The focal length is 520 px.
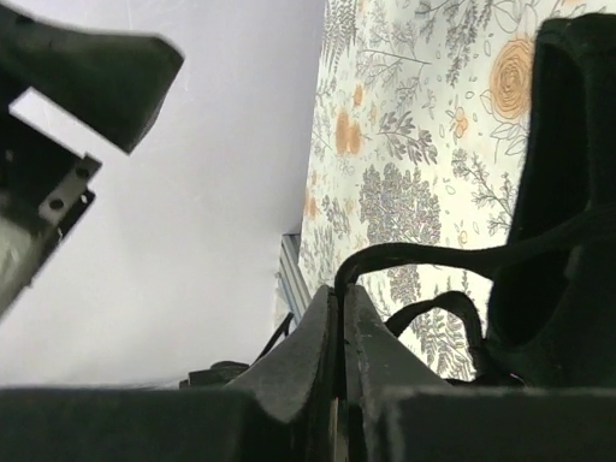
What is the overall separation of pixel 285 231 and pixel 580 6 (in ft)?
2.071

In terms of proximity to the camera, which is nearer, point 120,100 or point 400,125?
point 120,100

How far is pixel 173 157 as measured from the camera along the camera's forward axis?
718 millimetres

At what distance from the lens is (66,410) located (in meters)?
0.035

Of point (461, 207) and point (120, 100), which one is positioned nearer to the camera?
point (120, 100)

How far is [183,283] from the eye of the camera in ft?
2.690

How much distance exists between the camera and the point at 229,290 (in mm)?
845

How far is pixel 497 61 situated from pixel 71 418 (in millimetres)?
275

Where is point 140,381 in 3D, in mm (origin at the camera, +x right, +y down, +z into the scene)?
(-282, 255, 899)

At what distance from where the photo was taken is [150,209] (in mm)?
750

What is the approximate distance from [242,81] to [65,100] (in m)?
0.484

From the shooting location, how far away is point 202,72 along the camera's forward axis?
67.1cm

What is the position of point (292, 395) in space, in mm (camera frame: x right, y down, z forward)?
(-2, 23, 73)

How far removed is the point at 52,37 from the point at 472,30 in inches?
8.29

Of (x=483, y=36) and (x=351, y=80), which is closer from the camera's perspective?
(x=483, y=36)

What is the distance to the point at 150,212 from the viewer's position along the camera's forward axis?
75.2cm

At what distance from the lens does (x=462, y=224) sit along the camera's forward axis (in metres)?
0.300
